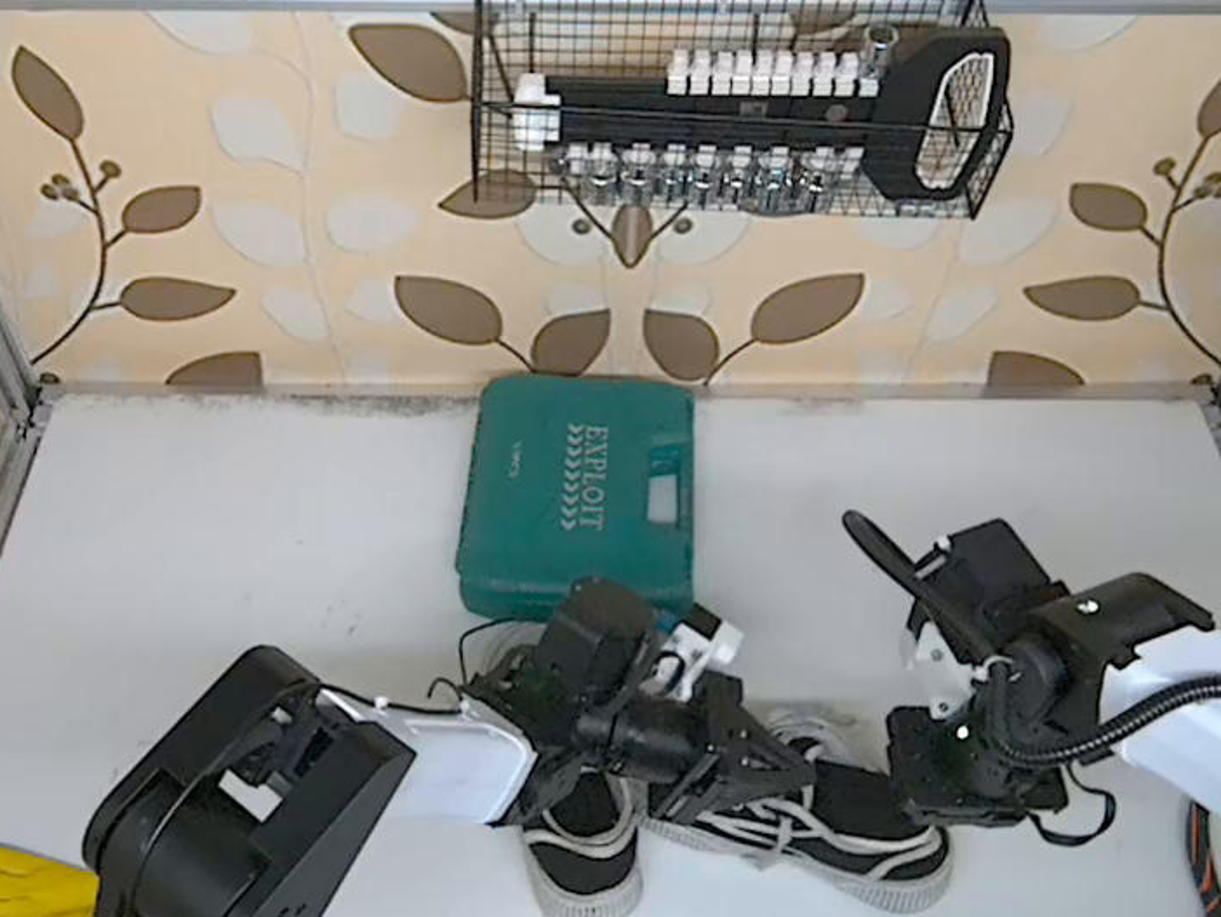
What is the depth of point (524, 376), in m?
1.250
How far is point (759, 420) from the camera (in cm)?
121.8
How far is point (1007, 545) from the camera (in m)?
0.711
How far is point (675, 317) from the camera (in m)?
1.215
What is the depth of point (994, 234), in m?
1.131
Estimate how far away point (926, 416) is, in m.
1.221
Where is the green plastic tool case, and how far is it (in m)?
(576, 482), 1.092 m
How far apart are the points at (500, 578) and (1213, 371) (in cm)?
75.4
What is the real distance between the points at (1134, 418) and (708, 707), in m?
0.637
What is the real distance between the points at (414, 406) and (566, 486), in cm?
21.4
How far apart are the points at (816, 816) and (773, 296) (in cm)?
52.0
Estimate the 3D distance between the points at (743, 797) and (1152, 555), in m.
0.500
